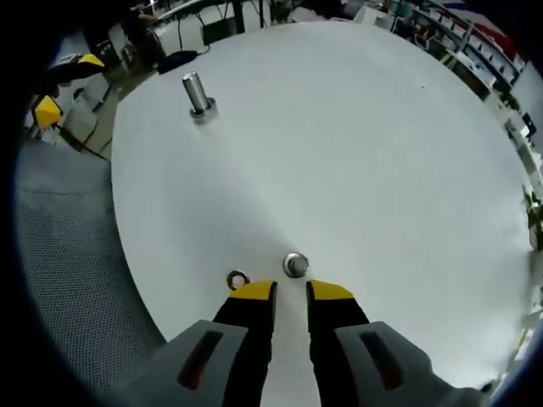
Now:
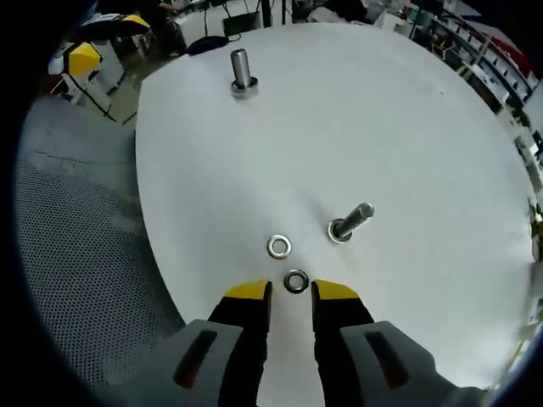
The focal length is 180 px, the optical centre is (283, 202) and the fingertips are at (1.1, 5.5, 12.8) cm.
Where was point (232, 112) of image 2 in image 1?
[194, 137]
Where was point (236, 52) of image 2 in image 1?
[187, 79]
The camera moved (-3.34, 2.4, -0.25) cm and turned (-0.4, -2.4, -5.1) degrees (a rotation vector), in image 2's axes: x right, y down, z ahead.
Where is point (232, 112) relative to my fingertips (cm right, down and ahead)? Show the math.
In image 1: (194, 137)
Lens distortion: too large to triangulate
Depth by eye: about 19.5 cm
Right of the camera: about -6.3 cm
Down from the camera: about -11.0 cm
Offset = (right, down, depth) - fingertips = (-6.3, -11.0, 19.5) - (1.1, 5.5, 12.8) = (-7.4, -16.5, 6.7) cm
Between the fingers? no
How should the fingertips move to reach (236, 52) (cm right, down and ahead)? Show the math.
In image 1: (187, 79)
Lens distortion: too large to triangulate
Depth by eye: about 14.5 cm
Right of the camera: about -5.4 cm
Down from the camera: about -17.0 cm
Offset = (right, down, depth) - fingertips = (-5.4, -17.0, 14.5) - (1.1, 5.5, 12.8) = (-6.5, -22.5, 1.7) cm
Between the fingers? no
